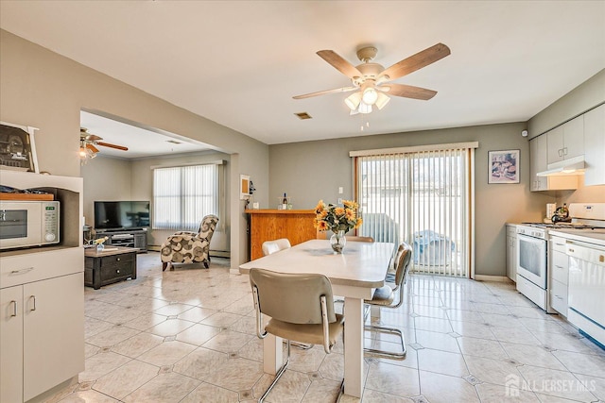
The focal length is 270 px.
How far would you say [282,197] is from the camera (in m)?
5.82

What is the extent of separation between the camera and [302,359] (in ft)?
7.32

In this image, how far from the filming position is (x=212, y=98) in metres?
3.36

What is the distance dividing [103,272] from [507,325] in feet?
17.5

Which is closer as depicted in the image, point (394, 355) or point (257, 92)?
point (394, 355)

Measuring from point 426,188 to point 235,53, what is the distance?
383 cm

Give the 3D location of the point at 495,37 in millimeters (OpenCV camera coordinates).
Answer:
(1513, -1287, 2109)

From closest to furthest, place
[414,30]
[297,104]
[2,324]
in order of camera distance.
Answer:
[2,324], [414,30], [297,104]

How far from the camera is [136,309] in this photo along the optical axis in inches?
129

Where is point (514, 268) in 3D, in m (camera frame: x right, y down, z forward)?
(3.17, 1.00, 4.02)

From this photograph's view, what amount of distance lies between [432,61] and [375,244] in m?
1.83

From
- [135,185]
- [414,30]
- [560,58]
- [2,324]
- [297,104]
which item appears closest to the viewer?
[2,324]

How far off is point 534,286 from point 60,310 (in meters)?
4.75

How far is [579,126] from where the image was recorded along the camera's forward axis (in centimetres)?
301

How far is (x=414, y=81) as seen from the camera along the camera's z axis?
2.89 meters

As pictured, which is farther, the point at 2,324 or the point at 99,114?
the point at 99,114

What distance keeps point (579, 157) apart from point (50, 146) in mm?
5156

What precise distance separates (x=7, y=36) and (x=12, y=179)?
1.17 m

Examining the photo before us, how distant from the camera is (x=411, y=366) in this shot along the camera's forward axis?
210cm

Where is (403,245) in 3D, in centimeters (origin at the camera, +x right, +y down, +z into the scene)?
(93, 41, 250)

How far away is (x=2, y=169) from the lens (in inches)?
67.5

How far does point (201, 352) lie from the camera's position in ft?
7.62
